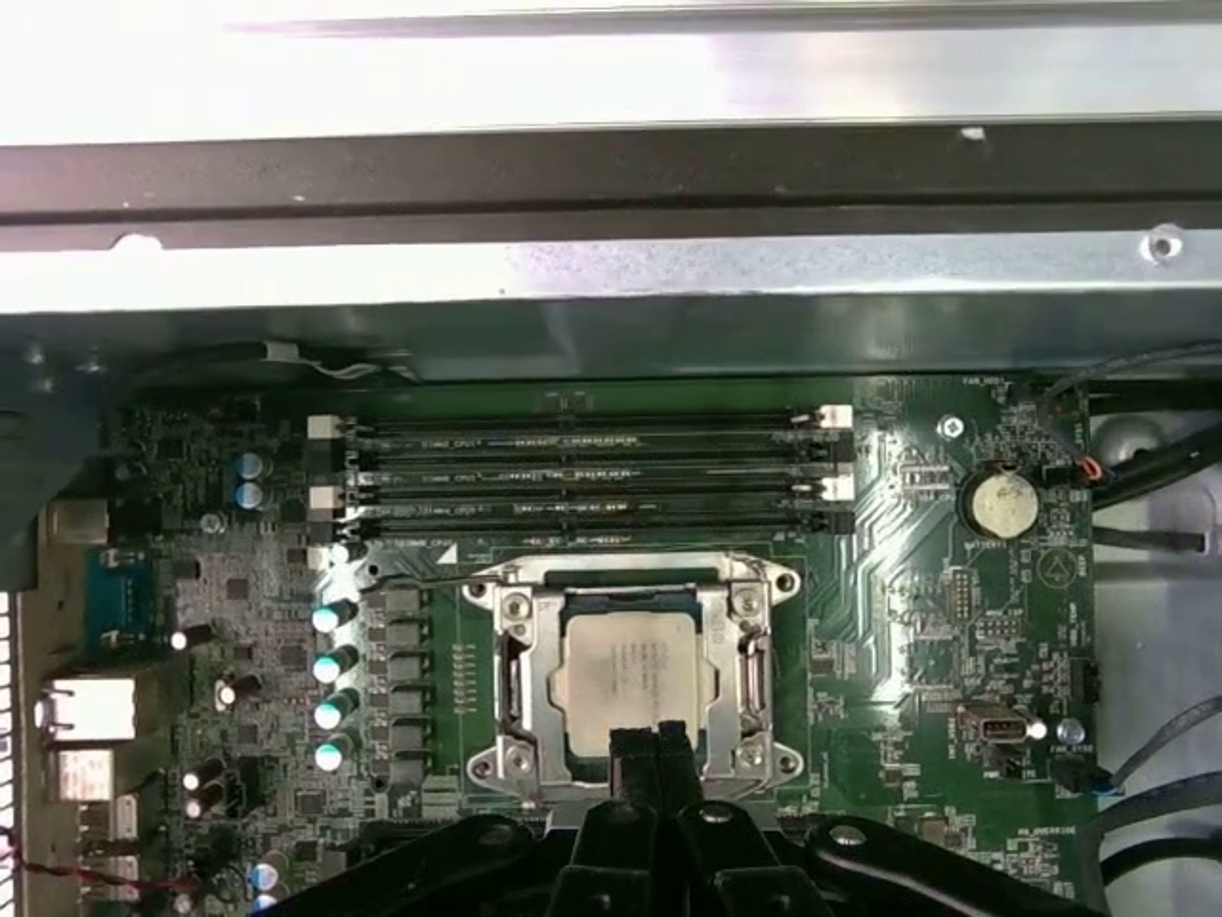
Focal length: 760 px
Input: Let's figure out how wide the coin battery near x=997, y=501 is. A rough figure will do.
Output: 23 millimeters
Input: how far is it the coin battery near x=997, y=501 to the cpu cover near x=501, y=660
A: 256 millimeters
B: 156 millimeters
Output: B
